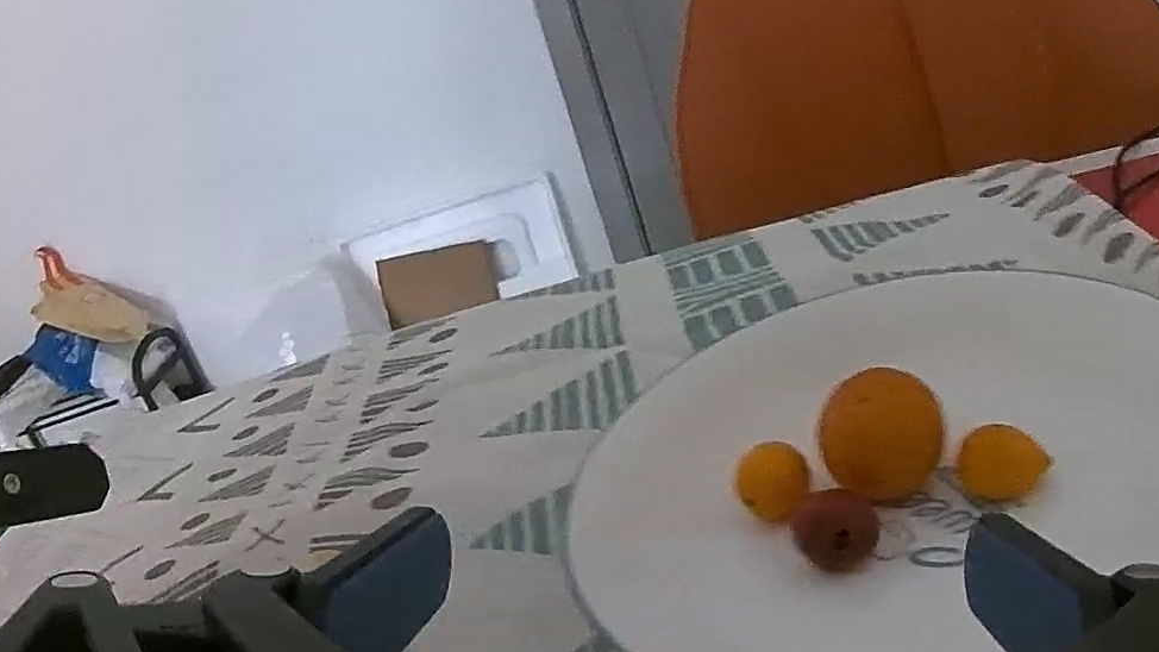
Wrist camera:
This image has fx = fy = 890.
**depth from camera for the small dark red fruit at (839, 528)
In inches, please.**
Looks like 9.5 inches.

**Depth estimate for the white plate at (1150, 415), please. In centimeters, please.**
Close to 24.6 centimeters.

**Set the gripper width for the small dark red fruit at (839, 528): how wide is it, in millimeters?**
My estimate is 24 millimeters.

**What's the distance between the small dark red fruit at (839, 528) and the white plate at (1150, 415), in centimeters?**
The distance is about 10.2 centimeters.

